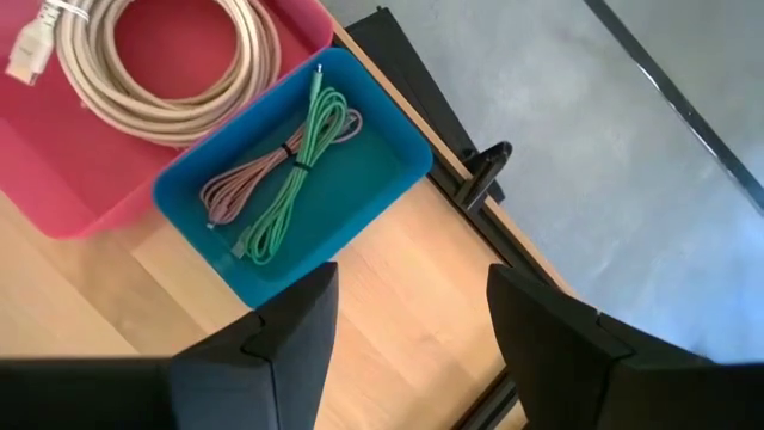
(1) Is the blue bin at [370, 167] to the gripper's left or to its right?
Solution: left
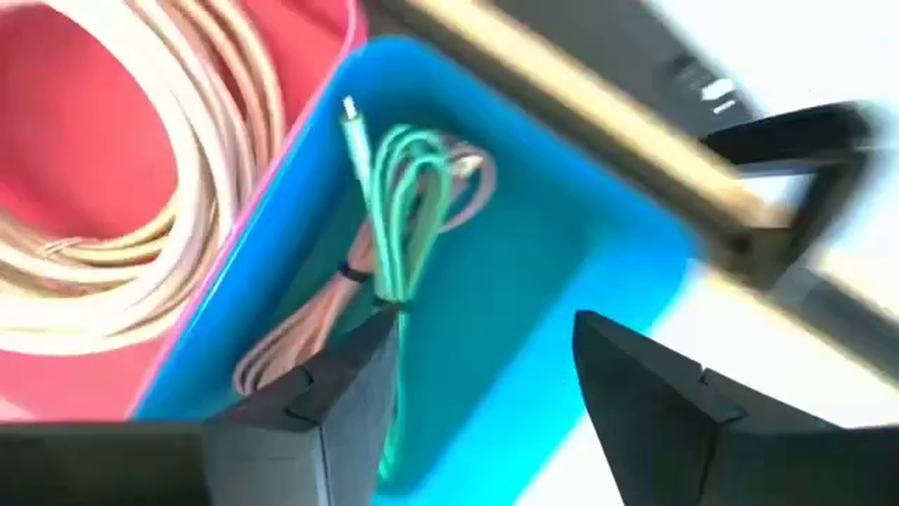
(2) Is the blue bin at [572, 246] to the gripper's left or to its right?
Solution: right
